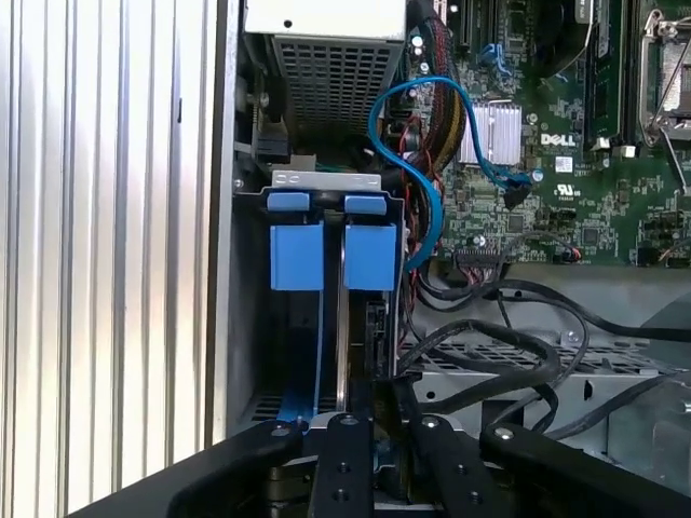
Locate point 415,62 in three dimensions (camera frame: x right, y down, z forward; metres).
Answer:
(0.045, -0.130, 0.273)

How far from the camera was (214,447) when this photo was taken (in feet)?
0.316

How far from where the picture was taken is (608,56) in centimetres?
29.5

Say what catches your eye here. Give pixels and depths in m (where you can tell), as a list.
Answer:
- disk (342, 345): 0.180 m
- blue cable (432, 194)
- blue carrier rail (311, 372)

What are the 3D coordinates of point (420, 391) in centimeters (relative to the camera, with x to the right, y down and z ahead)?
(4.1, 6.9, 23.2)

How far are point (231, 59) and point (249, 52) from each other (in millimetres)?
20

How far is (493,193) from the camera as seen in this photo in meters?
0.313

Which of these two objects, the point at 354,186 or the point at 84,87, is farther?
the point at 84,87

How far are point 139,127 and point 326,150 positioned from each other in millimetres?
145

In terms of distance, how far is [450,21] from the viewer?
307 mm

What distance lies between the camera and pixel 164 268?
0.320m

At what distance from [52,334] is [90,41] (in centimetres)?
22.1

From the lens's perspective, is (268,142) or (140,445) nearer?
(268,142)

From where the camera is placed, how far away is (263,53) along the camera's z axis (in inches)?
6.94

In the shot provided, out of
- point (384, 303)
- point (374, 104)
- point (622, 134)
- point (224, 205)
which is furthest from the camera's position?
point (622, 134)

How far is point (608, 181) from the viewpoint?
31.9cm

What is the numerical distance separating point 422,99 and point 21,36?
299 millimetres

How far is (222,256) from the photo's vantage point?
0.524 ft
